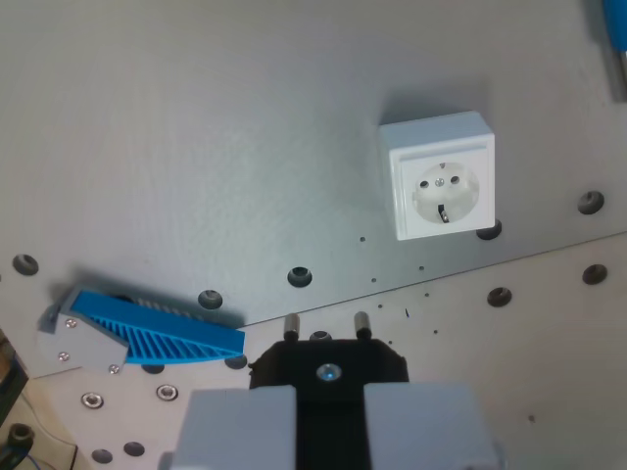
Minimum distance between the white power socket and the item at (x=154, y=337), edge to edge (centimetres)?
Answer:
Around 14.4 cm
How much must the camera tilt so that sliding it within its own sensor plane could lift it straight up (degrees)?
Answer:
Around 63 degrees
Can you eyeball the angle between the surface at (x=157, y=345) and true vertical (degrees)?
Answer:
Around 87 degrees
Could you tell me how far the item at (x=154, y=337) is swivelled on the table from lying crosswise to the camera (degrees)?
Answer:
Around 20 degrees
